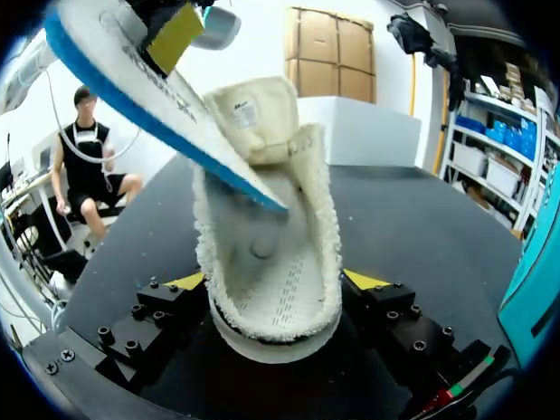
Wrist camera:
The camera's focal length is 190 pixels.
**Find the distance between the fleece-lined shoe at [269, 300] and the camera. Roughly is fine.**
98 mm

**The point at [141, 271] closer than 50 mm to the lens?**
no

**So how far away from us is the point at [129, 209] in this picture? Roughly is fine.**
208 mm

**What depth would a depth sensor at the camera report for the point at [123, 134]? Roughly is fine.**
1154 mm

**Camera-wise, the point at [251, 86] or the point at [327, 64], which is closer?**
the point at [251, 86]

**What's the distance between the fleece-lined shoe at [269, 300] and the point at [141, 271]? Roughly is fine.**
112 mm

